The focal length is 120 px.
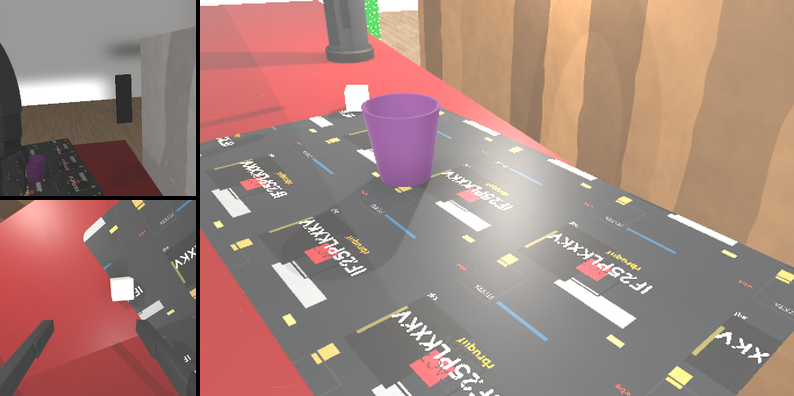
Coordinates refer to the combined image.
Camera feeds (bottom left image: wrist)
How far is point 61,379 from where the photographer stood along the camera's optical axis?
10.15 inches

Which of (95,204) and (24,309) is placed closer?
(95,204)

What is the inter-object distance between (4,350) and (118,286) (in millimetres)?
258

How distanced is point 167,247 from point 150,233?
0.034m

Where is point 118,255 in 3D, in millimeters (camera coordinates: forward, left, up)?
(190, -31, 65)

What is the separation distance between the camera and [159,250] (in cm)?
18.7

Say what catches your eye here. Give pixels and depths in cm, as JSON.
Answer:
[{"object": "block", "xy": [122, 288], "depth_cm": 17.3}]

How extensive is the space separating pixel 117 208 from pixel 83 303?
149mm

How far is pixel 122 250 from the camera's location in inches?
7.41

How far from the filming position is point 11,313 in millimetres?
220

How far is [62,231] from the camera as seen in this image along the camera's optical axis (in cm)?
18.3

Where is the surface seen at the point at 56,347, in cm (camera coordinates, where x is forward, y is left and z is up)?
(23.7, 8.2, -9.5)

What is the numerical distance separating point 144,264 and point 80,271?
0.330ft

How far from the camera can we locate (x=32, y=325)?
0.226 meters

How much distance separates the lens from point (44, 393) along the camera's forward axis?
0.269 metres

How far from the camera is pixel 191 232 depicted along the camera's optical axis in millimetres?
180
